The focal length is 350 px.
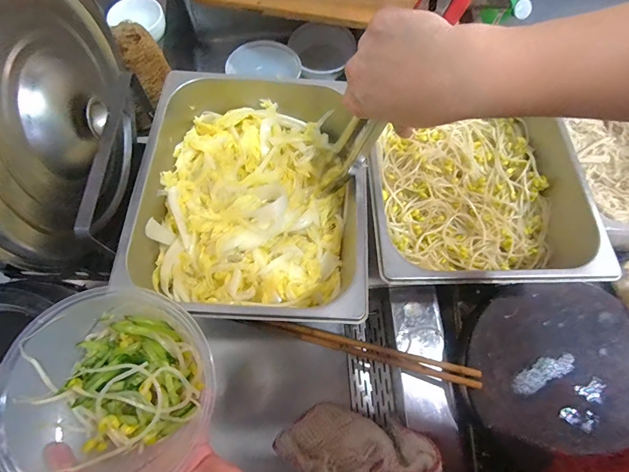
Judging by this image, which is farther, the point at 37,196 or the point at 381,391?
the point at 381,391

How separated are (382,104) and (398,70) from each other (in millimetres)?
26

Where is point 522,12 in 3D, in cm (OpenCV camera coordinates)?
(91.6, -98.5, 154.7)

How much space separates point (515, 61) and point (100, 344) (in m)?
0.364

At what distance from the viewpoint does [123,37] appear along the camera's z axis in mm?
491

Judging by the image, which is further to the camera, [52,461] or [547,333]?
[547,333]

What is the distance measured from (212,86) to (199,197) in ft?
0.516

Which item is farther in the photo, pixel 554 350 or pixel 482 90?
pixel 554 350

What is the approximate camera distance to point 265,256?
0.452 metres

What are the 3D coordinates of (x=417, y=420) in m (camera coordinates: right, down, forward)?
(0.131, 0.233, 0.444)

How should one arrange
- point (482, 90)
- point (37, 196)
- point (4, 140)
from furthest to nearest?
point (37, 196)
point (4, 140)
point (482, 90)

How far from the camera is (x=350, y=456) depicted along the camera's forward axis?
1.434 feet

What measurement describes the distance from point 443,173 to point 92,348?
18.54 inches

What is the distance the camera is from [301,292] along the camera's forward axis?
43.8cm

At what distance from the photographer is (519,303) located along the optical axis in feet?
1.522

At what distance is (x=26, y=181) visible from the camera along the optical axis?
0.311m

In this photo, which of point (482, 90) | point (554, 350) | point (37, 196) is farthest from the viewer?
point (554, 350)

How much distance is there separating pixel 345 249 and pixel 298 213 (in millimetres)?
77

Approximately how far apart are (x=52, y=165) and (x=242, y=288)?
0.768 ft

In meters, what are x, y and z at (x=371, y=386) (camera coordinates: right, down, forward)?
(0.081, 0.211, 0.491)

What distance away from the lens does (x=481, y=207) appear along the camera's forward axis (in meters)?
0.487

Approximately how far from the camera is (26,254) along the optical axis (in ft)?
1.015

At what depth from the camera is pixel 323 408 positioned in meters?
0.469
